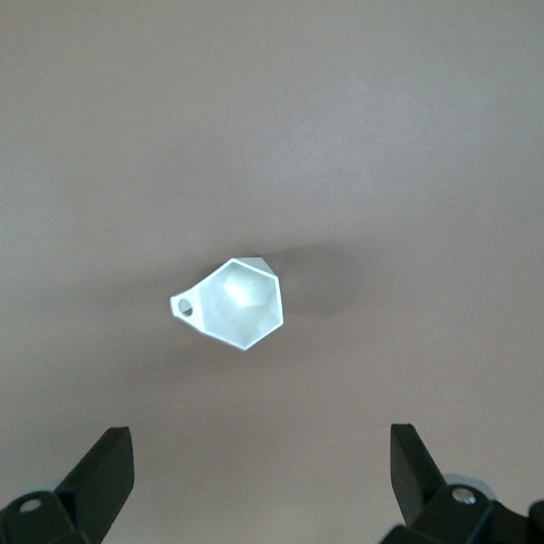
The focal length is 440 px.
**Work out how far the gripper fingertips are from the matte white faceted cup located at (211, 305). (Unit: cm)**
29.0

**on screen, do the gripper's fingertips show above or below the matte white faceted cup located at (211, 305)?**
below

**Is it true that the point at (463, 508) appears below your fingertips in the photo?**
yes

